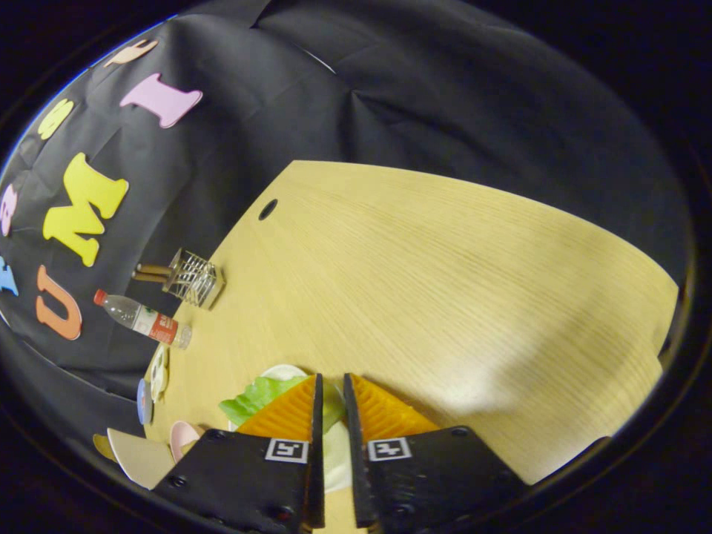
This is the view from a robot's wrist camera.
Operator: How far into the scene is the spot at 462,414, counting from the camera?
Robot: 10.1 cm
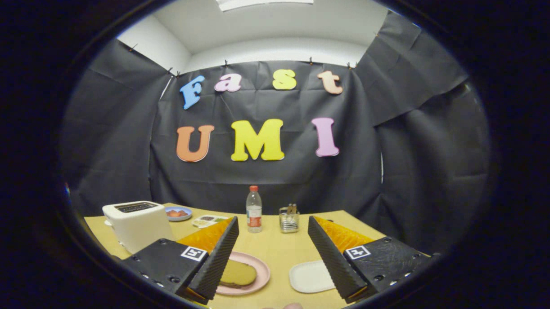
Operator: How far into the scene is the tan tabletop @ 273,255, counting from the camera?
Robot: 33.3 cm
